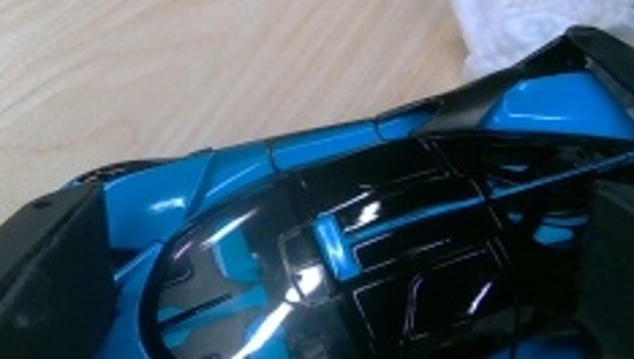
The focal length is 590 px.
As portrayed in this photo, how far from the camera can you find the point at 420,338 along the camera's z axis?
0.092m

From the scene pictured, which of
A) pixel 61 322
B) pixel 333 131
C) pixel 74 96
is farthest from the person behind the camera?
pixel 74 96

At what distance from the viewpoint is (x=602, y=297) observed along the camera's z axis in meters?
0.087

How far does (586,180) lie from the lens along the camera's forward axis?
0.353 feet

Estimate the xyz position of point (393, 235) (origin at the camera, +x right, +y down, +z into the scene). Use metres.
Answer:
(0.012, 0.009, 0.096)

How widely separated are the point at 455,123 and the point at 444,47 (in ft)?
0.209

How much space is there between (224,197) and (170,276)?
1.8 centimetres

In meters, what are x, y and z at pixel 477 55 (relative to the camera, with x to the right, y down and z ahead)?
(0.045, -0.035, 0.167)

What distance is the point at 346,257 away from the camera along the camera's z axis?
9.4cm

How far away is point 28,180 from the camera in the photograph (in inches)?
5.20

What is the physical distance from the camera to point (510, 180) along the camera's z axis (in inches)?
4.21

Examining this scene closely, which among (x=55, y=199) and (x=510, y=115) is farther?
(x=510, y=115)

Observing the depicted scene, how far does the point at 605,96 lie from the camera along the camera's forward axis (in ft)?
0.430

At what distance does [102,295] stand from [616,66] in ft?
0.376

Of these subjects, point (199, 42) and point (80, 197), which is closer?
point (80, 197)

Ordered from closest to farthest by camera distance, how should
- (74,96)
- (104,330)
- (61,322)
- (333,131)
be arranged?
1. (61,322)
2. (104,330)
3. (333,131)
4. (74,96)

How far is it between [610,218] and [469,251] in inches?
0.88

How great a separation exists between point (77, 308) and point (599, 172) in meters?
0.090

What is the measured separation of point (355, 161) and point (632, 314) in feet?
0.161

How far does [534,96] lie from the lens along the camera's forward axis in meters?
0.129

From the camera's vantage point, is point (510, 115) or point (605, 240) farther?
point (510, 115)

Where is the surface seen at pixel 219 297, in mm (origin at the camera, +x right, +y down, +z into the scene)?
(-16, 20, 97)

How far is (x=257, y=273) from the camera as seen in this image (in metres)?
0.098
